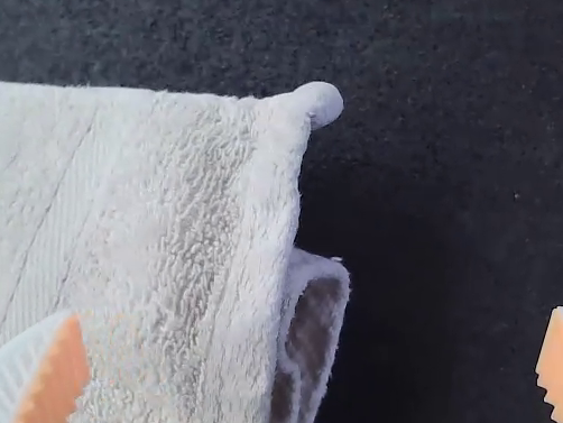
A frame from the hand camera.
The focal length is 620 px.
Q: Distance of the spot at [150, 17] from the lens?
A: 19.4 centimeters
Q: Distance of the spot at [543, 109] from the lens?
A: 15.1 centimeters
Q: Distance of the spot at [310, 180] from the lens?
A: 16.4 centimeters
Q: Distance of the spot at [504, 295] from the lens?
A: 14.3 centimeters
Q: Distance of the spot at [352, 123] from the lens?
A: 16.4 centimeters
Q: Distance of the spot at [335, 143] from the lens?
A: 16.4 centimeters
